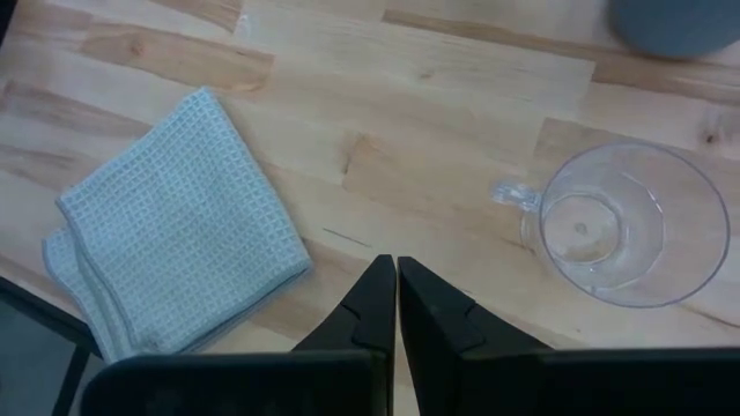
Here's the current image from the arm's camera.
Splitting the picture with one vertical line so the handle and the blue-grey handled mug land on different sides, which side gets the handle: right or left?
left
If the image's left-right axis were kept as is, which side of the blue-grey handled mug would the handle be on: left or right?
left
